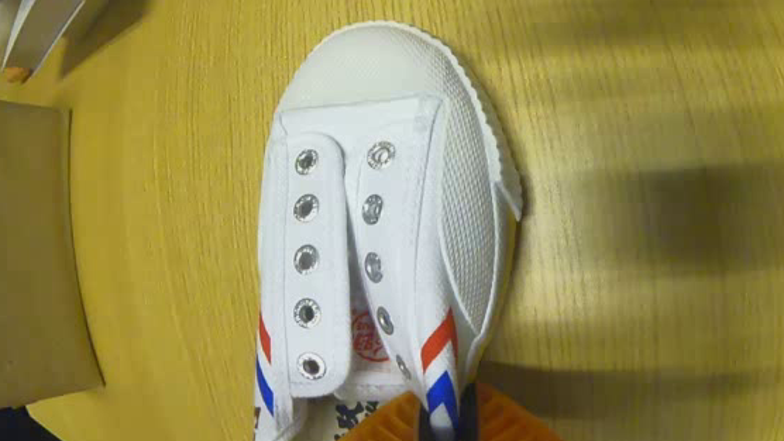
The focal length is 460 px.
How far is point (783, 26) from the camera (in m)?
0.141
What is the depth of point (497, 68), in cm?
18.0
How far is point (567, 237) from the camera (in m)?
0.173
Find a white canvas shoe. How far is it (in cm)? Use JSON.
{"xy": [388, 179], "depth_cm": 13.7}
